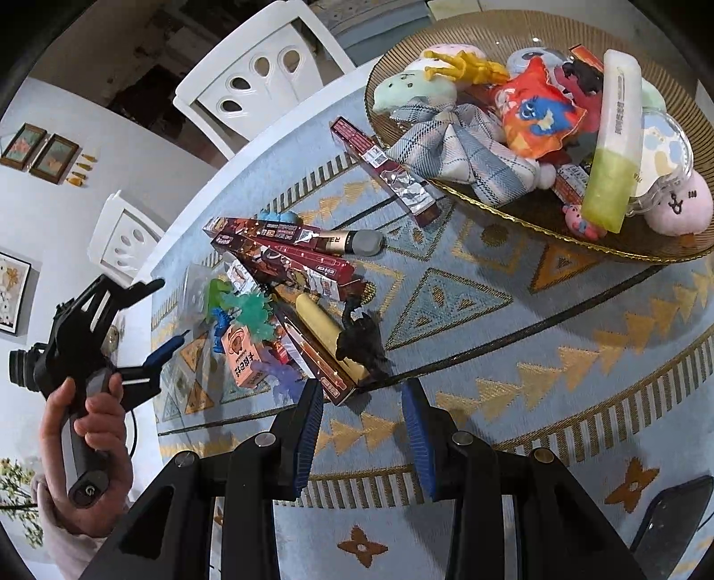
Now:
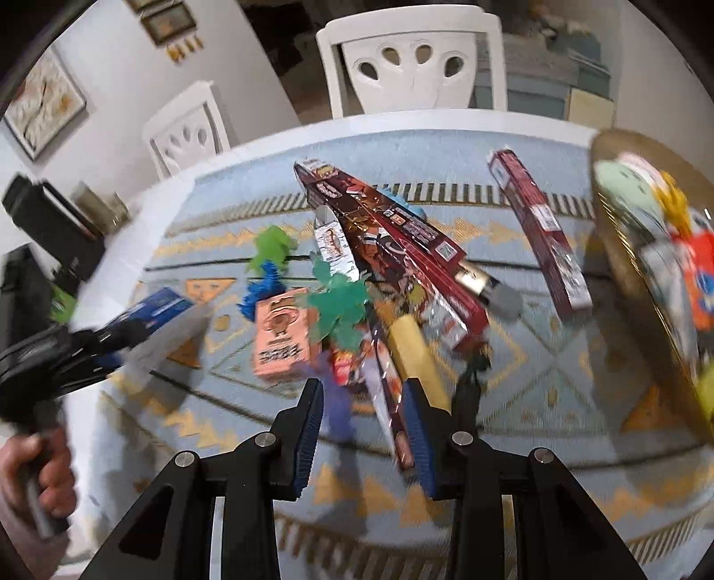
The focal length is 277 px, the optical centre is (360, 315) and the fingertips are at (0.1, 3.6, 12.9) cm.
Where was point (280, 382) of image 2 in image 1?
[258, 383]
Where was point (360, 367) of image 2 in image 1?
[283, 345]
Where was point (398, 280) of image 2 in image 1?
[286, 275]
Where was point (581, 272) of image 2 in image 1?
[418, 182]
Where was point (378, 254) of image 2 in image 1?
[267, 265]
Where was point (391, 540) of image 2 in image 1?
[370, 464]
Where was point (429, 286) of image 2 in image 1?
[301, 267]
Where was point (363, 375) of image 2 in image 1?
[287, 349]
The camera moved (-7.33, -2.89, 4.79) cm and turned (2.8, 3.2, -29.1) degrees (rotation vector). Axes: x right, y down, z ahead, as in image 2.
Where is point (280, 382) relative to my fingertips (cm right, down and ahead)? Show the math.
Same point in image 1: (258, 383)
Lens distortion: too large to triangulate
Depth ≈ 18.2 cm
Right of the camera ≈ -5.5 cm
Down from the camera ≈ 4.6 cm
Offset = (right, down, depth) − fingertips = (-5.5, 4.6, 18.2) − (0.1, 3.6, 12.9) = (-5.6, 1.0, 5.3) cm
Between the fingers? no
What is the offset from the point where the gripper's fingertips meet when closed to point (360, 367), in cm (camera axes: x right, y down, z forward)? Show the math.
Same point in image 1: (283, 345)
Lens distortion: small
Without the rotation = (283, 345) rotated by (-2.8, -3.2, 29.1) degrees = (258, 313)
Shift in x = 258 − 360 = -102 px
Pixels from centre = 258 − 360 = -102 px
Depth = (focal length × move right − pixels from centre × move ahead) / shift = (277 × (-7.33) − (-102) × 4.79) / (-102) = (-2030.41 − (-488.58)) / (-102) = -1541.83 / (-102) = 15.1 cm
Right of the camera = (x − centre x) × depth / focal length = (360 − 360) × 15.1 / 277 = 0.0 cm
Down from the camera = (y − centre y) × depth / focal length = (367 − 315) × 15.1 / 277 = 2.8 cm
Offset = (right, down, depth) − fingertips = (0.0, 2.8, 15.1) − (0.1, 3.6, 12.9) = (-0.1, -0.8, 2.2) cm
Between the fingers? no
